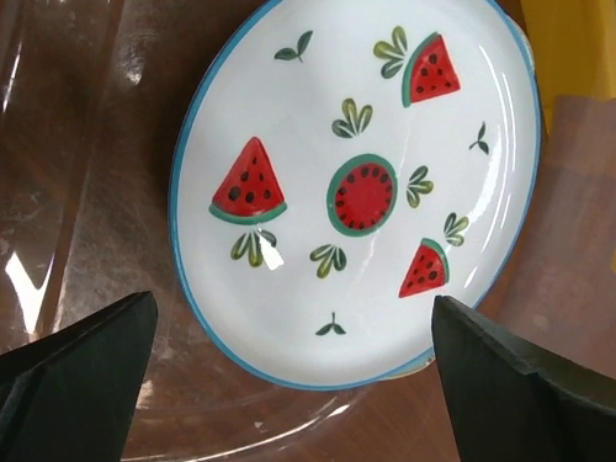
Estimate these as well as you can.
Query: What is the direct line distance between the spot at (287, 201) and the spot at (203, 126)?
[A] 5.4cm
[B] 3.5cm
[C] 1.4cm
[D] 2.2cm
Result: A
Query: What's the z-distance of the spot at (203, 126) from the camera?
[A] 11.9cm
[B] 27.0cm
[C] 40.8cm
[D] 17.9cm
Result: D
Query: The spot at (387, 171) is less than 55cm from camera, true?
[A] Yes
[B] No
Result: A
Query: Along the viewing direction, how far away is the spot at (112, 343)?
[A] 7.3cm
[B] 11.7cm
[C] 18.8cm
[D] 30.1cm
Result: B
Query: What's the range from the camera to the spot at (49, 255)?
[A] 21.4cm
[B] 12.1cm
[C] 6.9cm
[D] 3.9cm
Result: A
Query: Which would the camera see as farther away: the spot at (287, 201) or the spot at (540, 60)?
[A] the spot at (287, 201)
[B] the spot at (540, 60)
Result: B
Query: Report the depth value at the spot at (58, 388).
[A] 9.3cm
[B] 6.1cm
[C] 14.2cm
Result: A
